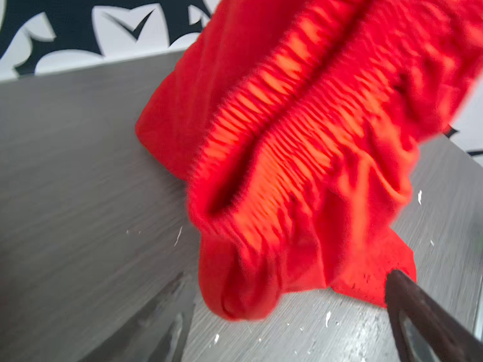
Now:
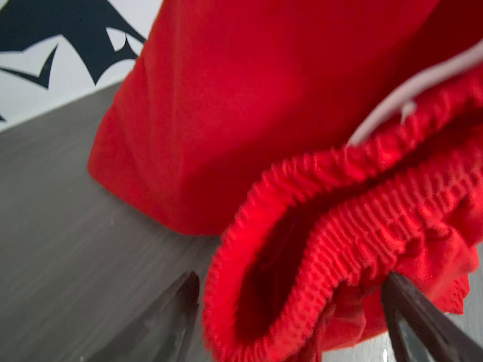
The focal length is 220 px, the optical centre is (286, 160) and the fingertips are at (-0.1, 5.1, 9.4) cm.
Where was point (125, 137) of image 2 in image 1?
[174, 97]
